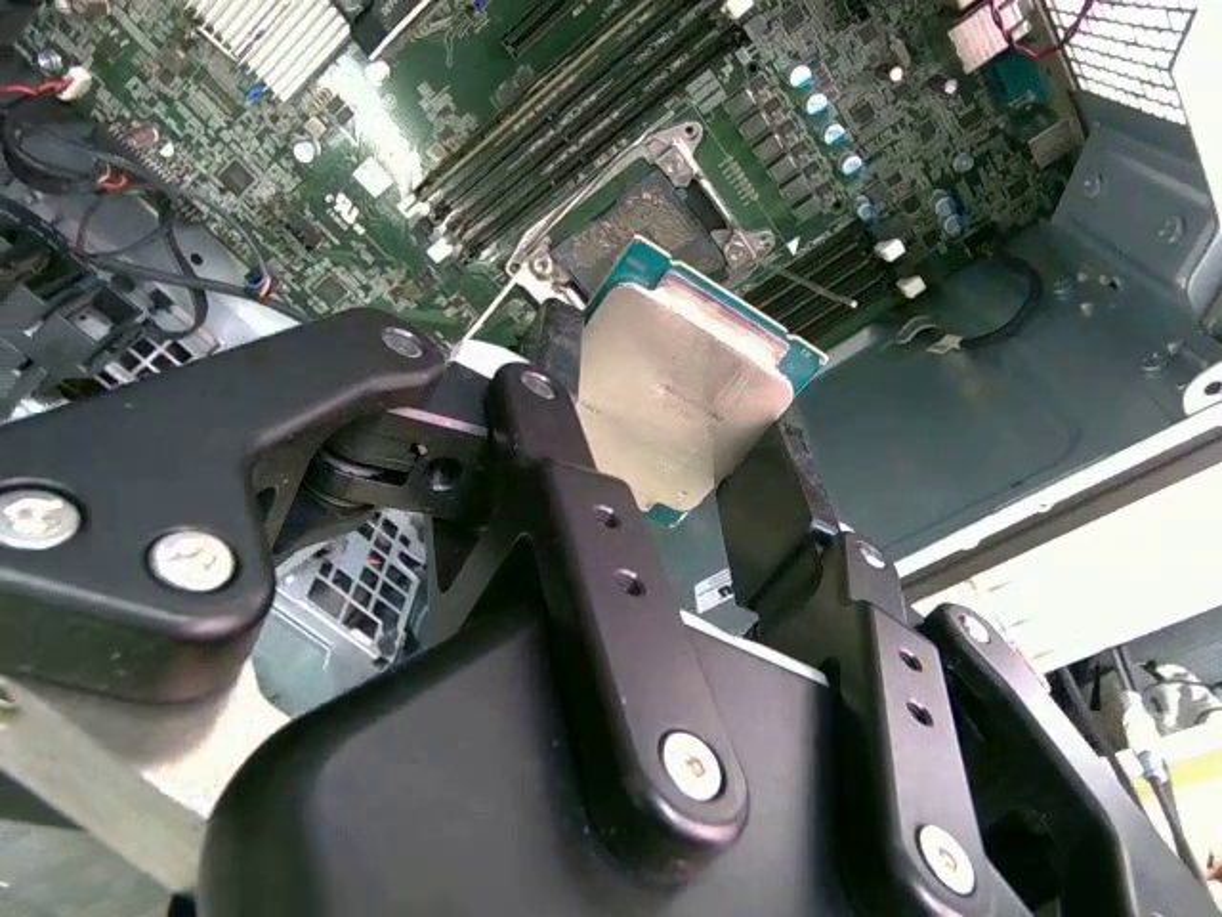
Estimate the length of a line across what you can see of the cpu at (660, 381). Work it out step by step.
Actual span ~ 4.1 cm
Edge pixels: (580, 328), (752, 443)
Apparent span = sqrt((752 - 580)**2 + (443 - 328)**2) = 207 px
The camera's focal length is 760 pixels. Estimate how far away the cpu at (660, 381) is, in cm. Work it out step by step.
Distance = focal length * actual span / apparent span = 760 * 4.1 / 207 = 15.1 cm
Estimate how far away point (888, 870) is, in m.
0.065
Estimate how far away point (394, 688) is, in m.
0.064
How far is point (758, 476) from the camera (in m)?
0.148
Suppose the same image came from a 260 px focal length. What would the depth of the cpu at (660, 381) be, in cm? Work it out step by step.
Distance = focal length * actual span / apparent span = 260 * 4.1 / 207 = 5.1 cm
